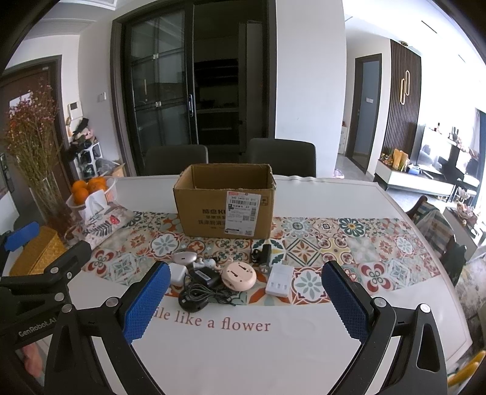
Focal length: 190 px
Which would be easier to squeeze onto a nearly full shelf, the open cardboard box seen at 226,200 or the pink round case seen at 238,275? The pink round case
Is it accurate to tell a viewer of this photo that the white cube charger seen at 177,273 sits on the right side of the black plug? No
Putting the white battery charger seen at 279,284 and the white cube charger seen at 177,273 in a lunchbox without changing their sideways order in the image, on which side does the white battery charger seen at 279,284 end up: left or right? Right
